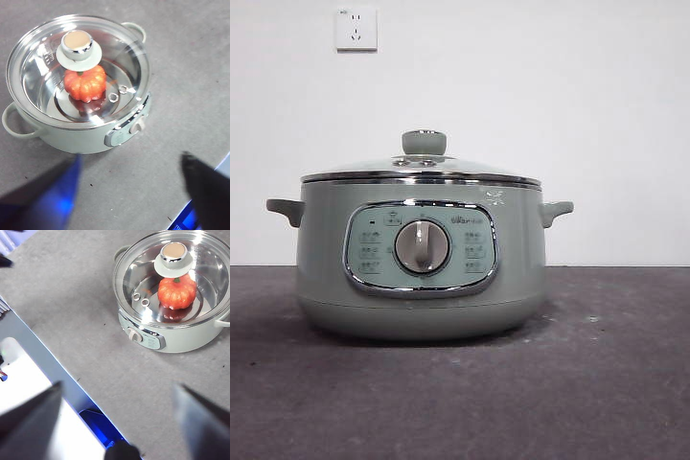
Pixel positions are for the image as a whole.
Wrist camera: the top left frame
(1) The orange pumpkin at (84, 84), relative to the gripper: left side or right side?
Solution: left
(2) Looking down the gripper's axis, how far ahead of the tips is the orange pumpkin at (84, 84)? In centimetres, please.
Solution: approx. 28 cm
